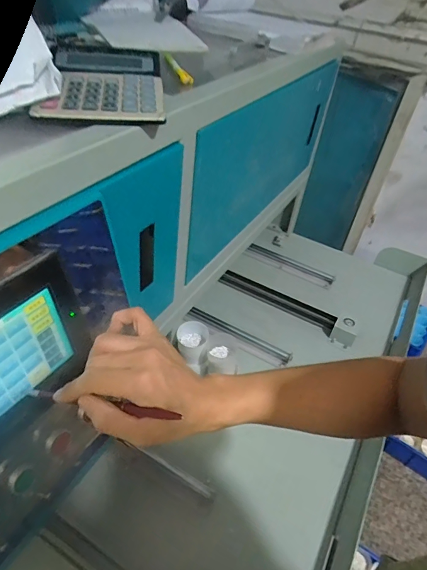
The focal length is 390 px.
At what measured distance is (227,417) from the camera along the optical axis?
0.338 meters

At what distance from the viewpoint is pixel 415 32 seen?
1149 millimetres

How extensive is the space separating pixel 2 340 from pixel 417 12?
1363 millimetres

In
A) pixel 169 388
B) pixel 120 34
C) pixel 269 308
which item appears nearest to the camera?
pixel 169 388

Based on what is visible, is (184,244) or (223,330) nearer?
(184,244)

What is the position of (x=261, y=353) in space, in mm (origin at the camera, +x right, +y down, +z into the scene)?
(114, 164, 943)

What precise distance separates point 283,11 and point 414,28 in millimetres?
391

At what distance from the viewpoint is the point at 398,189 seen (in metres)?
1.466

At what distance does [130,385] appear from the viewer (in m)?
0.304

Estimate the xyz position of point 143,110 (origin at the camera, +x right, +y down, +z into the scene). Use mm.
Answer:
(-77, -193, 437)

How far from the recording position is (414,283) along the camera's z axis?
1096 mm

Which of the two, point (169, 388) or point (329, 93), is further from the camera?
point (329, 93)

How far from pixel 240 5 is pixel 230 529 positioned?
1.098 m

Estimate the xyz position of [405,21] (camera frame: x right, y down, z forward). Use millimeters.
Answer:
(557, -762, 1138)

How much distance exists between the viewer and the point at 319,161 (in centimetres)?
136.7

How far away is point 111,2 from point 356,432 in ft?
2.948

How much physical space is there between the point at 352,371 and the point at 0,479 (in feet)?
1.162

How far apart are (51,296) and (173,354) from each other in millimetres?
128

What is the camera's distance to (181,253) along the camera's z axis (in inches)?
26.34

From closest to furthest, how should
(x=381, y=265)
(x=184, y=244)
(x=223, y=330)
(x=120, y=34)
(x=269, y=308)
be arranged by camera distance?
(x=184, y=244) → (x=120, y=34) → (x=223, y=330) → (x=269, y=308) → (x=381, y=265)

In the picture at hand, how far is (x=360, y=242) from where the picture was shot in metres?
1.619

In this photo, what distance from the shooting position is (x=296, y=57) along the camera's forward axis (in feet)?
2.695

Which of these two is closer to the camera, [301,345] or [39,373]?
[39,373]
